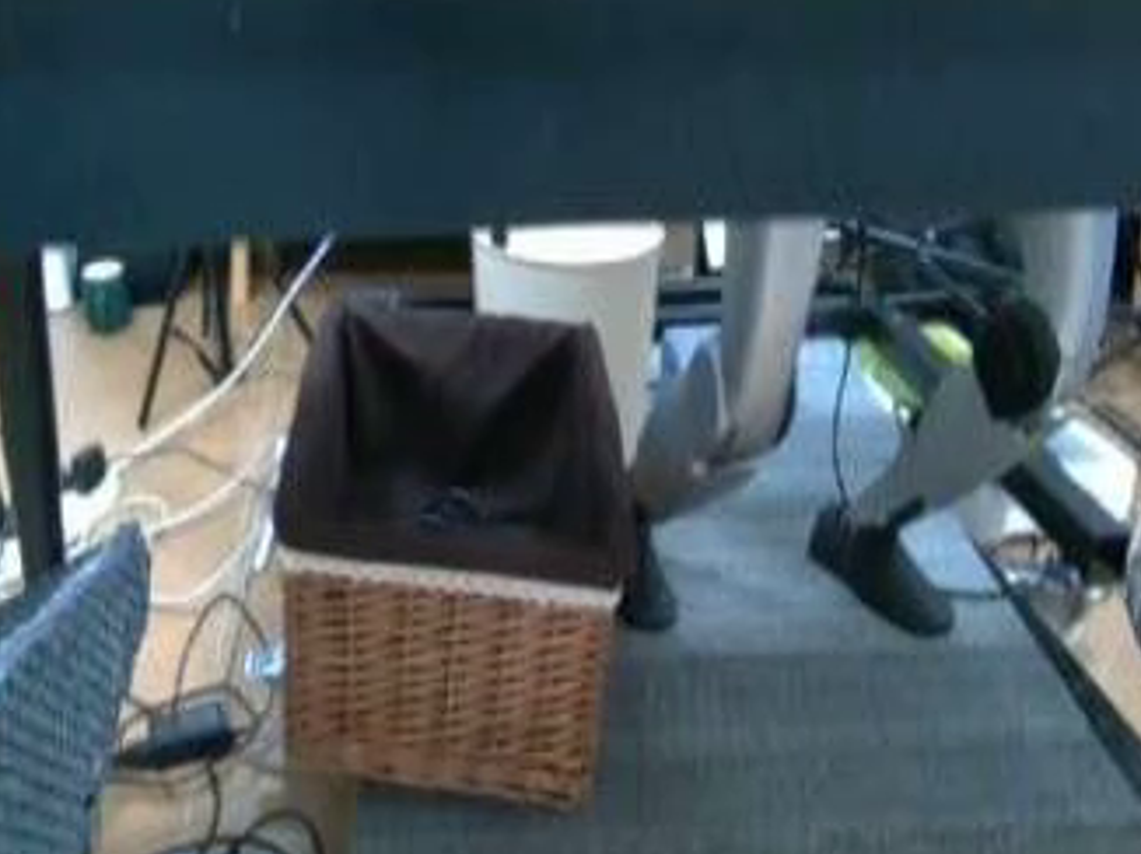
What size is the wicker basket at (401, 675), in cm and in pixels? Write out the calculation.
Actual span ≈ 28.7 cm
Endpoints: (289, 662), (598, 700)
Span in pixels = √((598 - 289)² + (700 - 662)²) = 311 px
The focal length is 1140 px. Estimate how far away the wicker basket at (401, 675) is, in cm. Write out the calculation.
Distance = focal length · actual span / span in pixels = 1140 · 28.7 / 311 = 105.2 cm
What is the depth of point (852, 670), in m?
1.266
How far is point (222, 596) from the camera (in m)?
1.585
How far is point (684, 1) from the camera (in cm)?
20.2
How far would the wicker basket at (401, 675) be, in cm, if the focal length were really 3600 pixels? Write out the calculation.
Distance = focal length · actual span / span in pixels = 3600 · 28.7 / 311 = 332.2 cm
